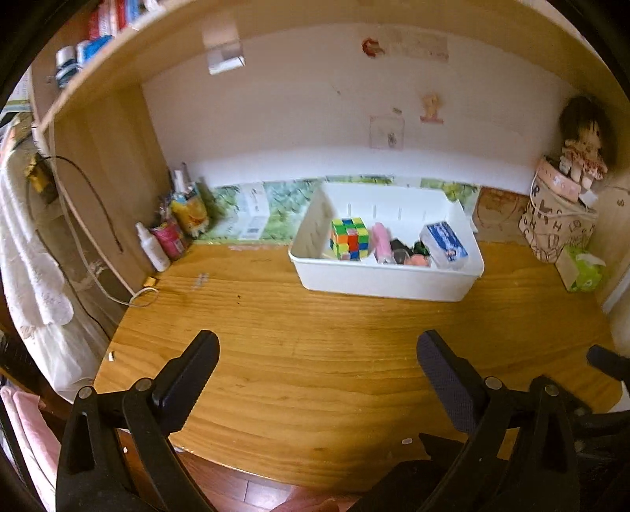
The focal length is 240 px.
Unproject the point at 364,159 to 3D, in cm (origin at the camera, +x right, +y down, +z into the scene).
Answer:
(10.3, -22.2, 46.9)

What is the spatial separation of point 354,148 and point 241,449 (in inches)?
22.16

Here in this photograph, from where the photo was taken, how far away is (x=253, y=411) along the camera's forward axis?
0.928 ft

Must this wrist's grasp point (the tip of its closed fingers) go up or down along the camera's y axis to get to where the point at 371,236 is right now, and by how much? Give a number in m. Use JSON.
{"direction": "up", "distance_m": 0.092}

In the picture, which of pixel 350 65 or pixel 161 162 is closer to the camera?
pixel 350 65

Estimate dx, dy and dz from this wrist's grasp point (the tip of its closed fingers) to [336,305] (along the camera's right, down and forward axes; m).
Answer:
(0.034, 0.034, 0.268)

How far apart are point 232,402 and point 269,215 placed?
454 millimetres

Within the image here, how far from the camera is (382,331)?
35.4cm

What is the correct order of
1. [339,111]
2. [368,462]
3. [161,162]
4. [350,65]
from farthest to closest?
[161,162] > [339,111] > [350,65] > [368,462]

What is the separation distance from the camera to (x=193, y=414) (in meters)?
0.276

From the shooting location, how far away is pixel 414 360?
312 mm

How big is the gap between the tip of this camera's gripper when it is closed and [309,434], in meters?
0.223

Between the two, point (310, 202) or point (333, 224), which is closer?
point (333, 224)

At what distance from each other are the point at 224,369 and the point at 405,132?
543 millimetres

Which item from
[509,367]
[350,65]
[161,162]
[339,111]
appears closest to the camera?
[509,367]

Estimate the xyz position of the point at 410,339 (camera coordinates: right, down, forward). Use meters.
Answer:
(0.144, 0.115, 0.336)

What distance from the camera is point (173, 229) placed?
501mm

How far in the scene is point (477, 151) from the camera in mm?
396

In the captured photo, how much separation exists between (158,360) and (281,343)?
9.34 inches

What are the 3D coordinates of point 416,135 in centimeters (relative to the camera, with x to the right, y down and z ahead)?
(20.5, -26.2, 41.0)

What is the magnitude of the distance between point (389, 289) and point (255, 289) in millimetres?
243

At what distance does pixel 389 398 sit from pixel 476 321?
0.661ft

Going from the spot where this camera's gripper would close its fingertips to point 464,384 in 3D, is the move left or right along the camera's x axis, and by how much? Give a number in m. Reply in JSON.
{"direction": "right", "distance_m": 0.052}

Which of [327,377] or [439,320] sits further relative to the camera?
[439,320]

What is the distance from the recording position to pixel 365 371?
1.024 feet

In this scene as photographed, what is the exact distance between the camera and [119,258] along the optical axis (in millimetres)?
398

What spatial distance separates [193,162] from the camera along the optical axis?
516 mm
